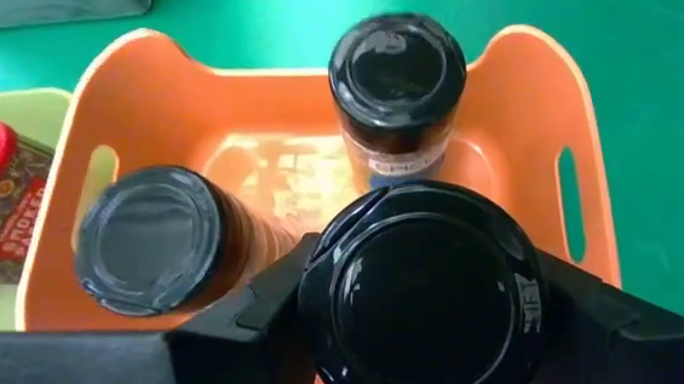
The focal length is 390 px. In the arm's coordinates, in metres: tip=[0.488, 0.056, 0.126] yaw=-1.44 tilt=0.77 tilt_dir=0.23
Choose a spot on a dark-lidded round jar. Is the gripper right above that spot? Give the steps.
Dark-lidded round jar: at (420, 307)
Spot straight below the gripper: (408, 253)
Offset right in the image ~ 0.002 m
Offset up in the image ~ -0.018 m
Image right, in the arm's axes = (cos(yaw), sin(yaw)) = (cos(-1.44), sin(-1.44)) = (0.130, -0.991)
Image up, in the arm's axes = (-sin(yaw), cos(yaw)) = (0.991, 0.130)
Move = offset right * image right + offset up * image up = 0.002 * (0.130, -0.991) + (-0.018) * (0.991, 0.130) = (-0.018, -0.004) m
Target = tip + move = (0.488, 0.056) + (-0.018, -0.004) = (0.470, 0.052) m
Length of the move = sqrt((-0.018)**2 + (-0.004)**2) = 0.018 m
Lined up (within 0.02 m)? 0.018 < 0.02, so yes
